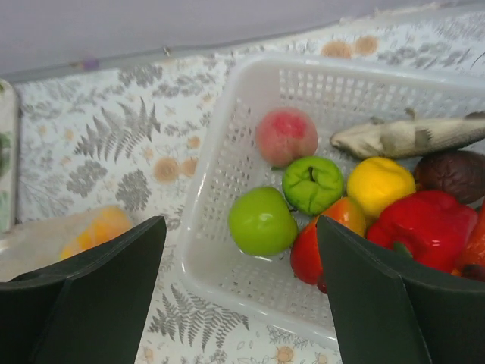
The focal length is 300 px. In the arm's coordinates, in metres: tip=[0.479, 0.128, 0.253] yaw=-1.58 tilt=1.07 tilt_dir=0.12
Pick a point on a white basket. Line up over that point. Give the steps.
White basket: pixel (341, 92)
Spot straight below the gripper: (279, 232)
Gap right in the image ~ 0.070 m
Gap up in the image ~ 0.150 m
Image right, in the arm's axes = (cos(yaw), sin(yaw)) = (cos(-1.58), sin(-1.58)) = (-0.009, -1.000)
Image up, in the arm's axes = (-sin(yaw), cos(yaw)) = (1.000, -0.009)
Move = gap right * image right + gap up * image up = 0.070 * (-0.009, -1.000) + 0.150 * (1.000, -0.009) = (0.149, -0.071) m
Target = tip + move = (0.479, 0.128) + (0.149, -0.071) = (0.628, 0.057) m
Distance to move = sqrt(0.149**2 + (-0.071)**2) = 0.165 m
Lined up to begin with (within 0.02 m)? 0.165 >= 0.02, so no
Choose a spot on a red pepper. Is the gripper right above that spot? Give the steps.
Red pepper: pixel (427, 225)
Spot straight below the gripper: (279, 232)
Gap right in the image ~ 0.128 m
Gap up in the image ~ 0.004 m
Image right, in the arm's axes = (cos(yaw), sin(yaw)) = (cos(-1.58), sin(-1.58)) = (-0.009, -1.000)
Image up, in the arm's axes = (-sin(yaw), cos(yaw)) = (1.000, -0.009)
Move = gap right * image right + gap up * image up = 0.128 * (-0.009, -1.000) + 0.004 * (1.000, -0.009) = (0.003, -0.128) m
Target = tip + move = (0.479, 0.128) + (0.003, -0.128) = (0.482, 0.000) m
Distance to move = sqrt(0.003**2 + (-0.128)**2) = 0.128 m
Lined up (within 0.02 m)? 0.128 >= 0.02, so no
